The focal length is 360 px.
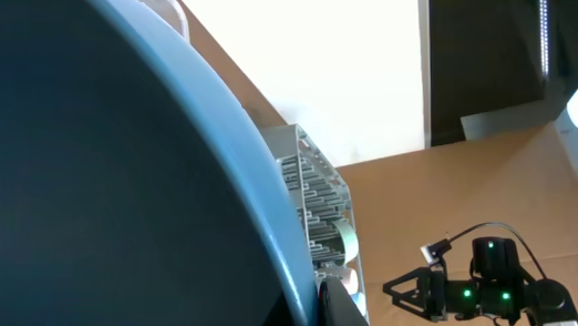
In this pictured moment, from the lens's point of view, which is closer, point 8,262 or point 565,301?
point 8,262

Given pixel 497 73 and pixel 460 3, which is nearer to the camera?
pixel 460 3

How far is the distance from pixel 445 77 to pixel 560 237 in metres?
0.581

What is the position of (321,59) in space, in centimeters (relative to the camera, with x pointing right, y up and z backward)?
(6.7, 20.7, -71.8)

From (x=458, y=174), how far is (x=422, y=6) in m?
0.683

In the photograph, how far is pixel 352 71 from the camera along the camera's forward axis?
76.4cm

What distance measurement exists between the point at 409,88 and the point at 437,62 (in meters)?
0.153

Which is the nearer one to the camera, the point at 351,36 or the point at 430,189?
the point at 351,36

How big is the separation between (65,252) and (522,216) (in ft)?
3.919

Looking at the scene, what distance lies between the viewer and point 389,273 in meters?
1.121

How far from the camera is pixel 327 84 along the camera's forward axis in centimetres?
80.2

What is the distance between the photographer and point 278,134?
2.178 ft

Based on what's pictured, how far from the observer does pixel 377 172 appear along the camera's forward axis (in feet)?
4.053

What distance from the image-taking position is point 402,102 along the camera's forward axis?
913mm

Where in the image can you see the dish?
(90, 189)

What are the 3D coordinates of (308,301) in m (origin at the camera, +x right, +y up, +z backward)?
(0.004, -0.028, -0.072)

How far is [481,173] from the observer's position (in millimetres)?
1113

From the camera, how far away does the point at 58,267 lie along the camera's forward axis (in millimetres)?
159
